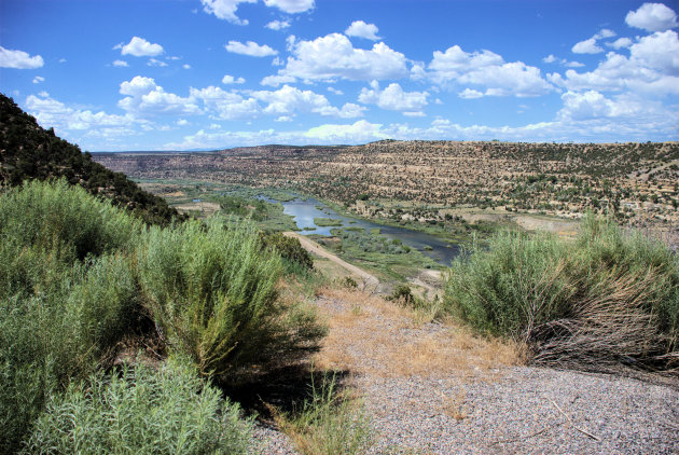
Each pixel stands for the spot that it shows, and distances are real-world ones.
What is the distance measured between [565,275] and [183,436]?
7.98m

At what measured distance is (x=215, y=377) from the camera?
525cm

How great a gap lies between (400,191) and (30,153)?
65.9 metres

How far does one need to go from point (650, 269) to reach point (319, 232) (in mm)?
47622

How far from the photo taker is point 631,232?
971 centimetres

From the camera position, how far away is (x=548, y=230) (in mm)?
10016

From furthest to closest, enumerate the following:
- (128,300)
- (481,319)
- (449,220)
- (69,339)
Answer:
(449,220), (481,319), (128,300), (69,339)

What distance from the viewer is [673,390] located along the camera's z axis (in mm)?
6266

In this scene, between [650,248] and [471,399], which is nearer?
[471,399]

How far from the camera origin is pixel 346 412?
16.3 feet

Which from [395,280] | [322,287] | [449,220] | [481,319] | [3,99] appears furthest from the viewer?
[449,220]

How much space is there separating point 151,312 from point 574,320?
24.4ft

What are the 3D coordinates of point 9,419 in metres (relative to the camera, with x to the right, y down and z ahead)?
(-2.31, 1.34, 2.78)

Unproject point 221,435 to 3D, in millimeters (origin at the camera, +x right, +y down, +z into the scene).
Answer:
(-834, 1466, 2814)

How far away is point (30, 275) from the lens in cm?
495

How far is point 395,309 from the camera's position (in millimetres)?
12297

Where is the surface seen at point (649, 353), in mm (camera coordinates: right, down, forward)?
(6291, 2549, 8086)

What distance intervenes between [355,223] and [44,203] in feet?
184

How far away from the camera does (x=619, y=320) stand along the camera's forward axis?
764 centimetres

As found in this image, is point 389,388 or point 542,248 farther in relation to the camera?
point 542,248

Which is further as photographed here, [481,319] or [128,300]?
[481,319]

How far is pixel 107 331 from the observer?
4641mm

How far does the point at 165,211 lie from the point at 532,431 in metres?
21.8
